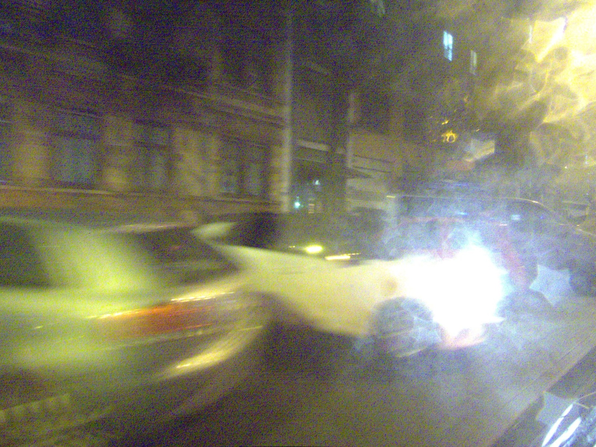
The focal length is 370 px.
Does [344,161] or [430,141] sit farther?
[430,141]

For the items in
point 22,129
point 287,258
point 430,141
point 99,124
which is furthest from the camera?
point 430,141

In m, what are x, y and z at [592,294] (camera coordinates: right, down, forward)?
(5.92, 1.36, 7.61)

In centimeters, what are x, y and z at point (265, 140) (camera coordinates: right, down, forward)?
(-122, -302, 1394)

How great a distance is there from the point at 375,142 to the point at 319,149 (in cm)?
361

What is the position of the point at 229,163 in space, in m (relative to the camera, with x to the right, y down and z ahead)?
(-3.18, -2.69, 17.01)

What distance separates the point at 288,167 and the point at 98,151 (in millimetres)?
6848

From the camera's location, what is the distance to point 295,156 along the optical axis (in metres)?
14.6

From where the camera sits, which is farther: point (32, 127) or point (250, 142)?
point (250, 142)

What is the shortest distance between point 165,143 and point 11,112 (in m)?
3.88

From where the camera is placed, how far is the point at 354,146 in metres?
17.2

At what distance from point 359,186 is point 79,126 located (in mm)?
11815

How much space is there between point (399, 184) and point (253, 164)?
8143 mm

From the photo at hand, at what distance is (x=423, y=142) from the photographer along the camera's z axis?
21.4 metres

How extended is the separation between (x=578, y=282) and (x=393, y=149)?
41.0ft

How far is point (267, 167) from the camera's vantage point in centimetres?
1406

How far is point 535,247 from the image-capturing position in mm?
7858

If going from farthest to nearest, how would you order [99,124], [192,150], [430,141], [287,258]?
[430,141], [192,150], [99,124], [287,258]

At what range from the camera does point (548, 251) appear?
780 cm

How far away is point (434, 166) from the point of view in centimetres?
2201

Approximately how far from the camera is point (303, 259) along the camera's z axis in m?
4.26

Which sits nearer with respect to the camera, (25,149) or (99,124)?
(25,149)

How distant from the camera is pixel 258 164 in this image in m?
15.2
